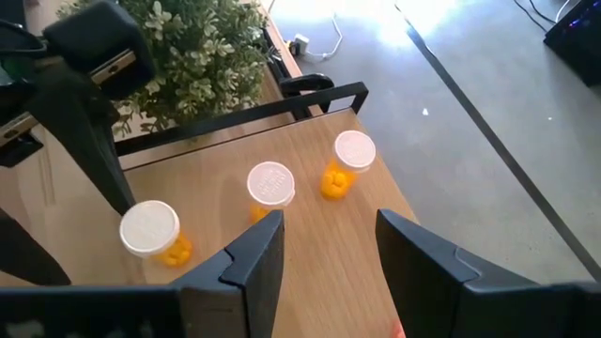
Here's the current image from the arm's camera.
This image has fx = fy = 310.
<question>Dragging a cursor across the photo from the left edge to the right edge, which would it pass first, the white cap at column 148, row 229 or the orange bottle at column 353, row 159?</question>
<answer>the white cap</answer>
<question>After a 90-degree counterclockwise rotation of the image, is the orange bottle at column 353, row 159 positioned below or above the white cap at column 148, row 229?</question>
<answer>above</answer>
